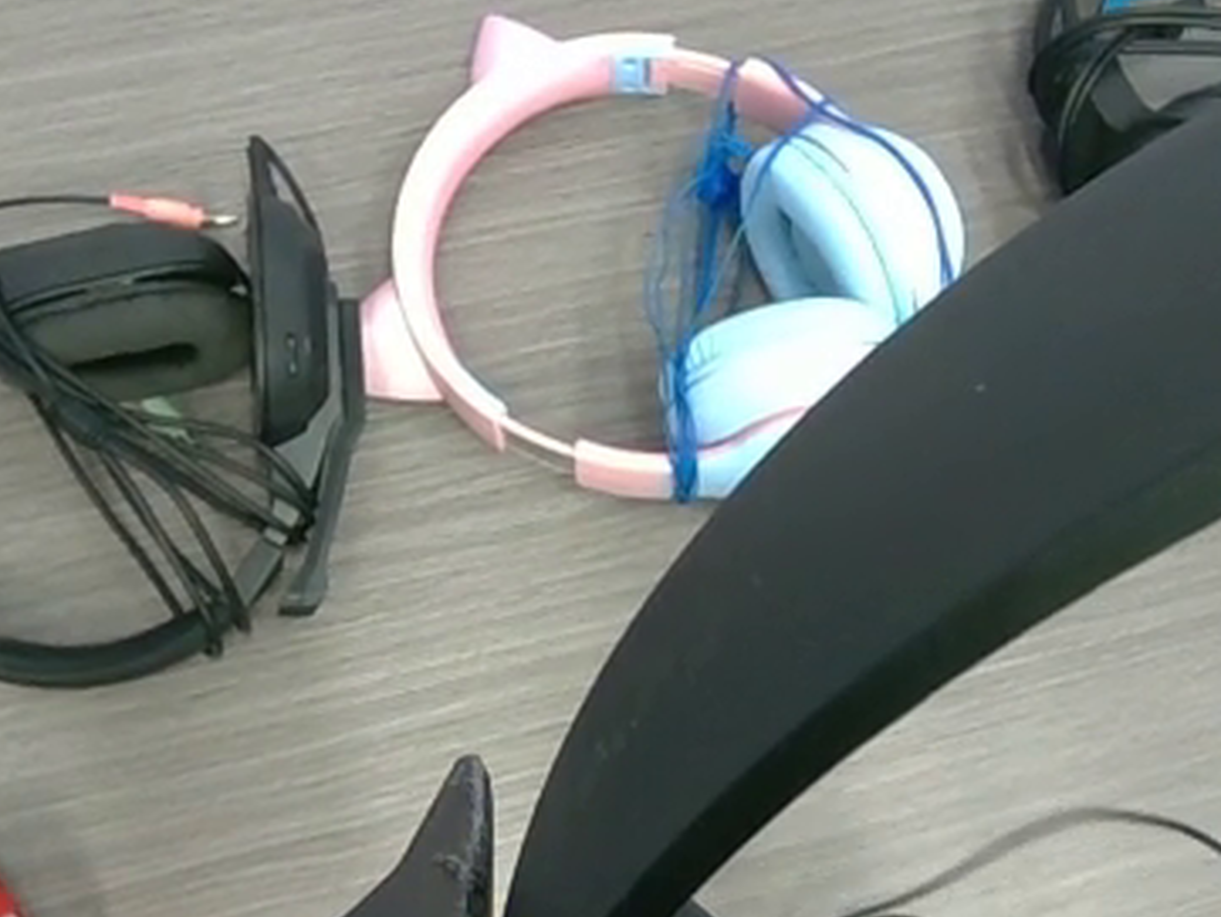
If you cut out the black headset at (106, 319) and the headband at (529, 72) and pasted them in a row keeping their left-to-right order, which would be leftmost, the black headset or the headband? Answer: the black headset
To stop the black headset from being pushed sideways into the padded earcup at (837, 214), which side of the black headset should a stopper go on, left or right, as the camera sees it? Answer: right
Someone sees this photo directly on a screen. Which half, left or right, should they look at to find the padded earcup? Answer: right
Would making a life-size cutout of the padded earcup as large as the black headset really is require scaling it up? Answer: yes
